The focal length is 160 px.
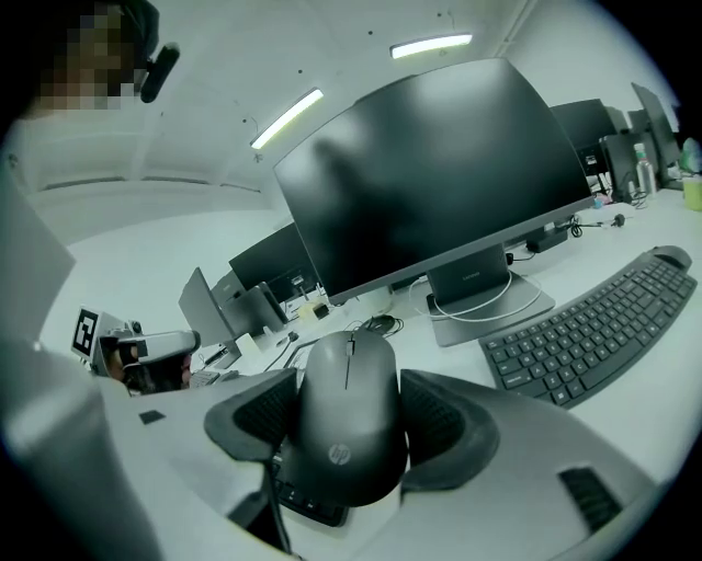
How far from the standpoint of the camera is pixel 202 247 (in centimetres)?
181.9

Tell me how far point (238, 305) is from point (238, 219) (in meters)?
2.577

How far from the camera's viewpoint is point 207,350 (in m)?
1.008

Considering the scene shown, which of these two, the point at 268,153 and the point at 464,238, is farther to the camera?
the point at 268,153

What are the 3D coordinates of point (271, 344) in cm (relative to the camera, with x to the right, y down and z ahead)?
(-34.1, 25.9, 65.8)

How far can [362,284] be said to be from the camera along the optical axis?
286 mm

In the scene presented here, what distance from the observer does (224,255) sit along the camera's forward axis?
82.01 inches

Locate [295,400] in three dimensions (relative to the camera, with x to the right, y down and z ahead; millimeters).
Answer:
(-33, 70, 85)

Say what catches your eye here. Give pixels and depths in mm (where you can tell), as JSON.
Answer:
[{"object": "mouse", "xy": [348, 422], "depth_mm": 67}, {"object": "keyboard", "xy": [305, 500]}]

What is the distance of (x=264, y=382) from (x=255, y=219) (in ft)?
11.806

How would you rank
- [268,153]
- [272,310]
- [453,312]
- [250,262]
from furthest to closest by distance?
[268,153], [250,262], [272,310], [453,312]

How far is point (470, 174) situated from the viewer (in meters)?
0.181

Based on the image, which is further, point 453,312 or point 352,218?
point 453,312

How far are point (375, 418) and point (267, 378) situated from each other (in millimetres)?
58

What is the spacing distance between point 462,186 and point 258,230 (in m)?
3.391

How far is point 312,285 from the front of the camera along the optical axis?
0.930 meters

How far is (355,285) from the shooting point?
0.291 meters

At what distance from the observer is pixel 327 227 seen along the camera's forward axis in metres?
0.283
